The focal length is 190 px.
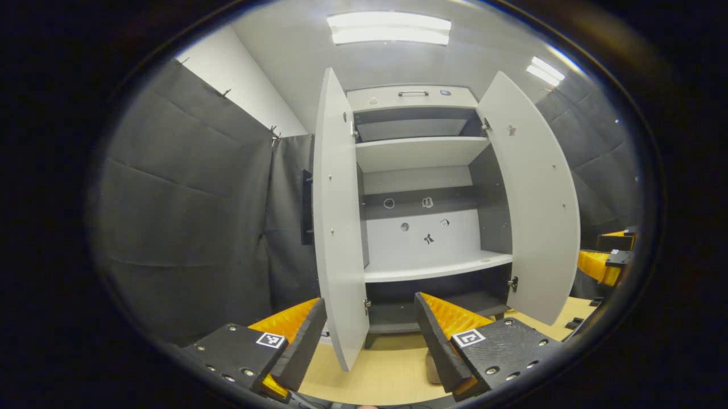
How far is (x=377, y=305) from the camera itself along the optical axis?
0.667m

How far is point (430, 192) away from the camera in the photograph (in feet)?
2.467

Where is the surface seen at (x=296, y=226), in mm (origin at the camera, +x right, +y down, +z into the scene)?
(-412, 127, 1063)

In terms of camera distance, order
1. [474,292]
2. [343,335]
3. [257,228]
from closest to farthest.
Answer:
[343,335]
[474,292]
[257,228]

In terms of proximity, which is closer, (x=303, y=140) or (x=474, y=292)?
(x=474, y=292)

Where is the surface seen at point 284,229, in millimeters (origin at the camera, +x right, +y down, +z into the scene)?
(-491, 149, 1053)

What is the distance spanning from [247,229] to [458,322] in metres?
1.054

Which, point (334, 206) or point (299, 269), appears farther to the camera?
point (299, 269)

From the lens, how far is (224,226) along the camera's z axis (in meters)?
0.707

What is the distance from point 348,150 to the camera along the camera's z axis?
0.483 meters

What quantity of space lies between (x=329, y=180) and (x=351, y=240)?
0.573ft

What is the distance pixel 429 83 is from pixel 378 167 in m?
0.514

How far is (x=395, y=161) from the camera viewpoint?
710 millimetres

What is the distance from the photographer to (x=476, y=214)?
0.702 m

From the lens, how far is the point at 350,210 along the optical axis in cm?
42.5

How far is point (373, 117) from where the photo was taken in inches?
25.67

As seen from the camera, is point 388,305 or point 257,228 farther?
point 257,228

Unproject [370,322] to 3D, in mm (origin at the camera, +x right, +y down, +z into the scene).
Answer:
(25, 459, 521)

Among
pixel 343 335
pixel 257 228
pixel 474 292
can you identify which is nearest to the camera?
pixel 343 335

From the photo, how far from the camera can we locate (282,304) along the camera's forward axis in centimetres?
94.5

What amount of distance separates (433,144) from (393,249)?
19.50 inches

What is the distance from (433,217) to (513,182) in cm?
38.2

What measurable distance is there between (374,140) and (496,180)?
23.11 inches
